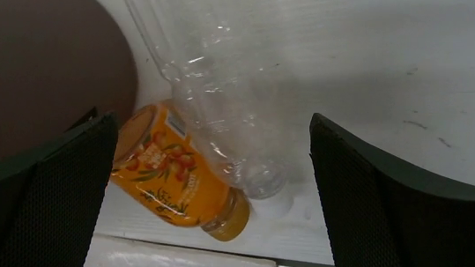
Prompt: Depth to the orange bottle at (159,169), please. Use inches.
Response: 8.8

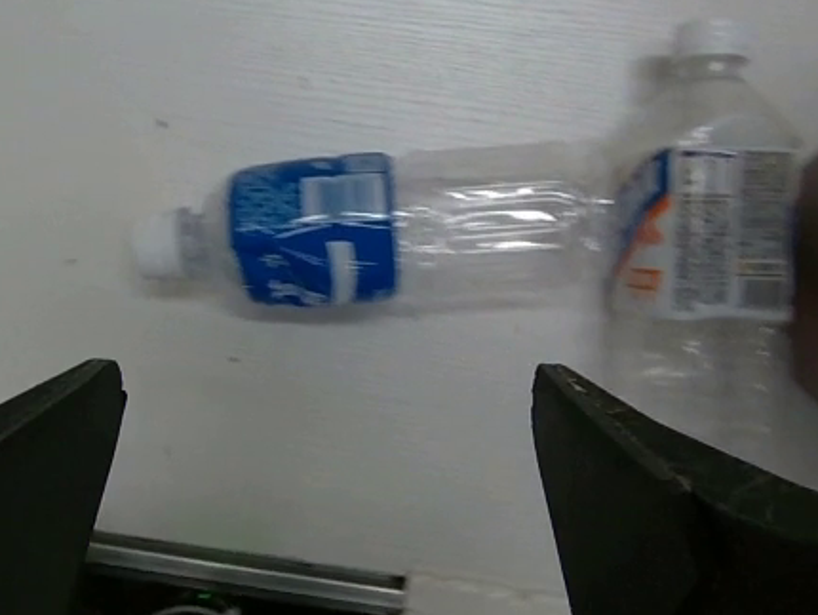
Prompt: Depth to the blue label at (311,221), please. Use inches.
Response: 12.0

